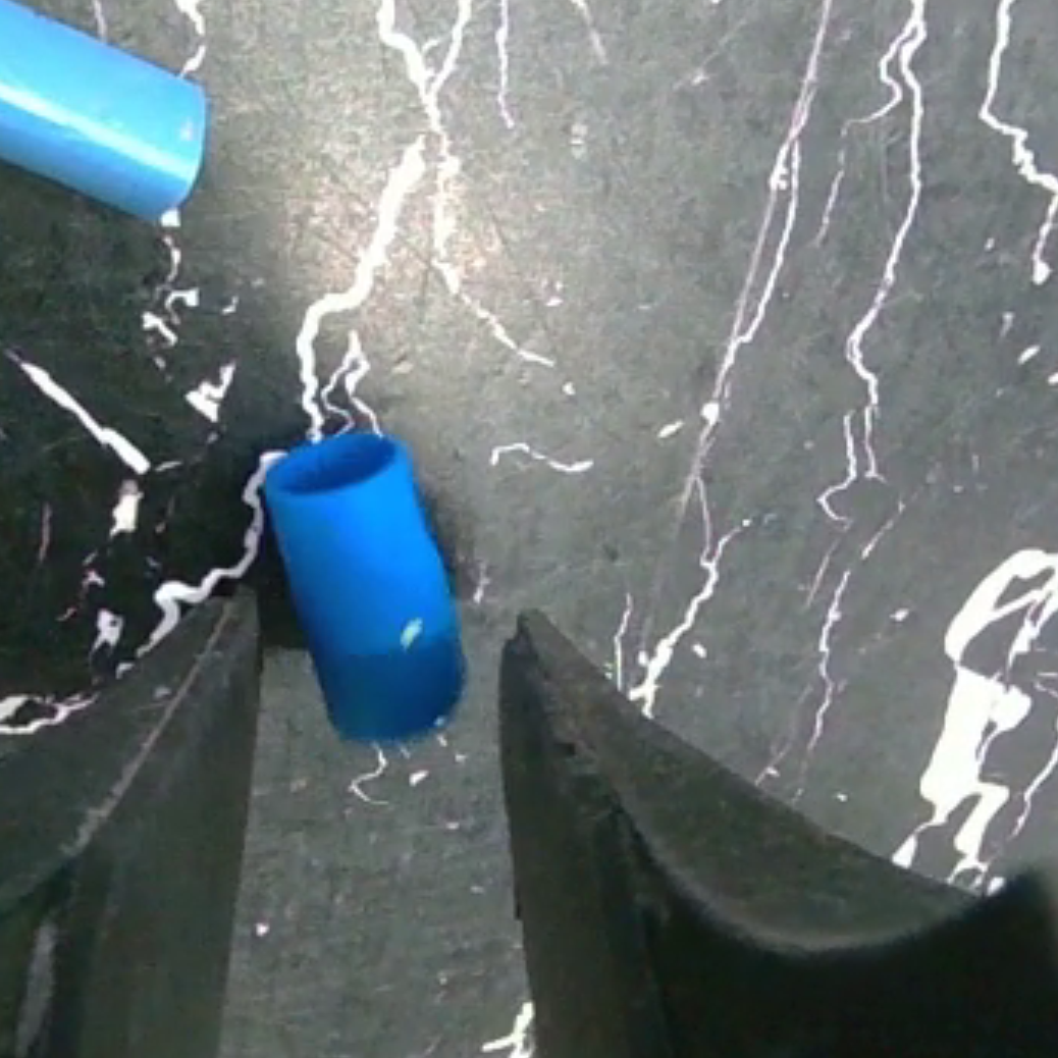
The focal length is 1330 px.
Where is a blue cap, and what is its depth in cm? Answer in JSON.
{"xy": [344, 503], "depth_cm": 13.0}
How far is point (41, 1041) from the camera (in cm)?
6.6
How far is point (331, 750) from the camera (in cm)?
16.3
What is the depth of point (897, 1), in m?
0.140
